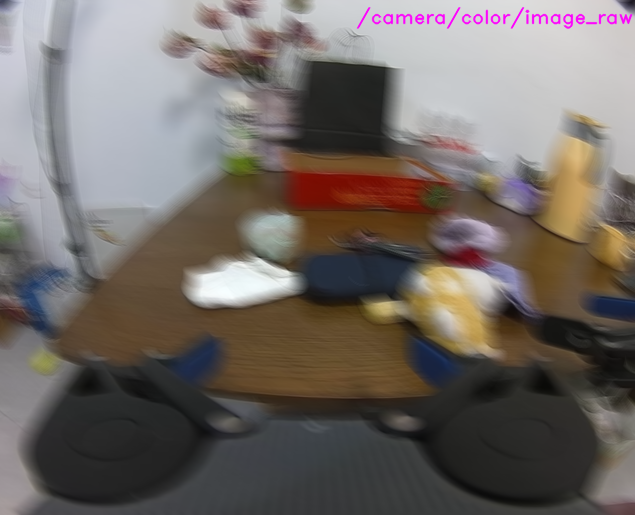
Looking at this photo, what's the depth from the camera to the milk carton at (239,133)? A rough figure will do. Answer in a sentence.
I'd estimate 72 cm.
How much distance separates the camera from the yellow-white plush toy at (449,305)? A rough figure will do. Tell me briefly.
Around 23 cm.
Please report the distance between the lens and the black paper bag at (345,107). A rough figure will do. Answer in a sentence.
The black paper bag at (345,107) sits about 72 cm away.
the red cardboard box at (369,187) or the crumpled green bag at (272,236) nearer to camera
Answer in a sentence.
The crumpled green bag sits closer.
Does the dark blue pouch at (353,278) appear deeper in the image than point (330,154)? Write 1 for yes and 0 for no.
0
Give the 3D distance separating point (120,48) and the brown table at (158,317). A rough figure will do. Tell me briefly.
Close to 108 cm.
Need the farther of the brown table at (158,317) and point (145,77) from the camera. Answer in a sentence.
Point (145,77) is more distant.
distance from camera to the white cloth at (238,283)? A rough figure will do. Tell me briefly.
About 30 cm from the camera.
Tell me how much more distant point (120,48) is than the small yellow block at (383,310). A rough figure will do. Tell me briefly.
Around 39 cm deeper.
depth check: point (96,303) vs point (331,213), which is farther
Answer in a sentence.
It's point (331,213).
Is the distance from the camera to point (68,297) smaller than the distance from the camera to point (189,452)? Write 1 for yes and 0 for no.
0
